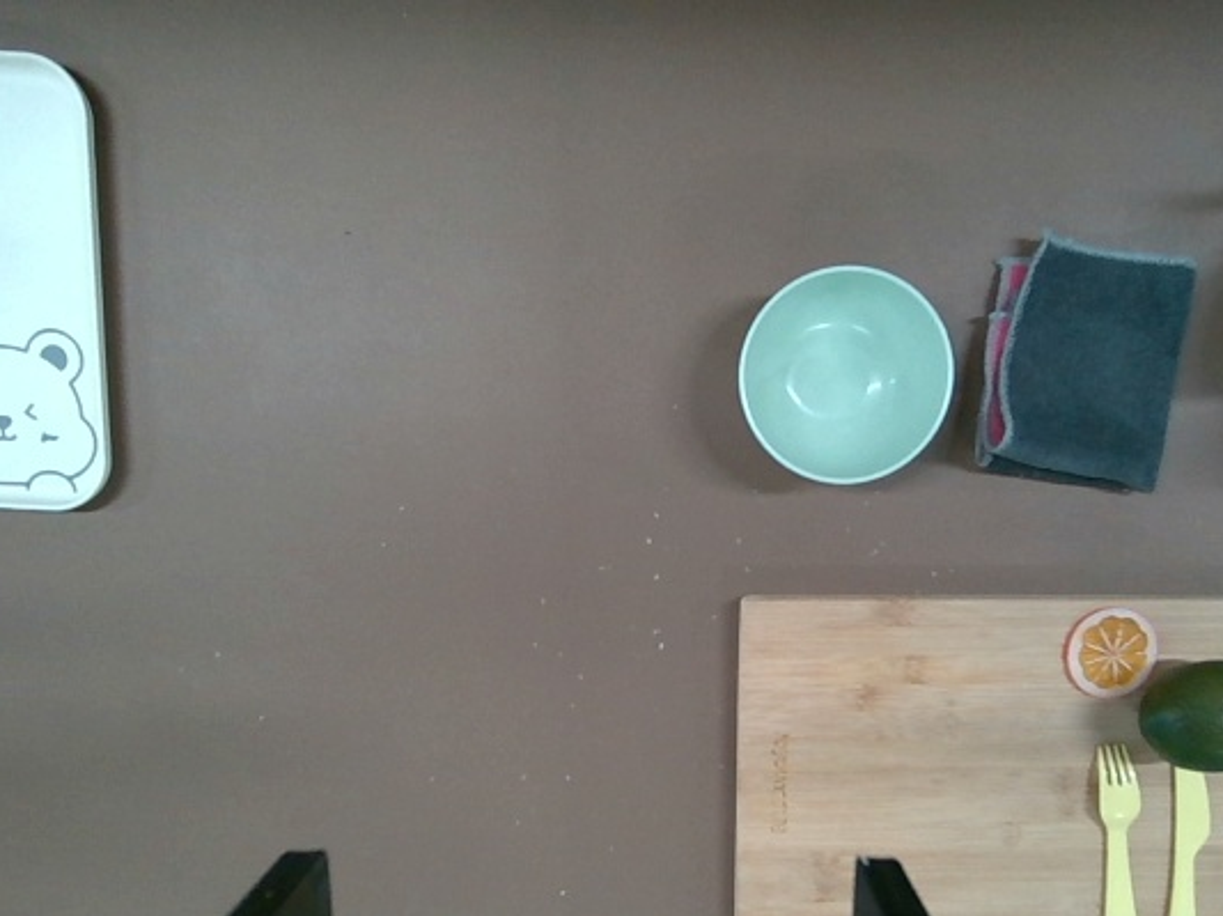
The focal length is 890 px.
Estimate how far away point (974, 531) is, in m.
0.56
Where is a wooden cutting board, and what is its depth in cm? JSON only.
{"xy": [921, 733], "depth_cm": 56.8}
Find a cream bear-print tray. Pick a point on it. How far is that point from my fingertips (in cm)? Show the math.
Where the fingertips would meet: pixel (601, 878), depth ~ 16.4 cm
Cream bear-print tray: pixel (14, 389), depth ~ 55.0 cm
Forward = object depth - fingertip depth = 55.0 - 16.4 = 38.6 cm
Right of the fingertips ~ -39.2 cm
Down from the fingertips ~ -16.3 cm
Straight-line distance = sqrt(forward**2 + right**2 + down**2) = sqrt(38.6**2 + (-39.2)**2 + (-16.3)**2) = 57.4 cm
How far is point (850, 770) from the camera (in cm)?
57.2
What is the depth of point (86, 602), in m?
0.57
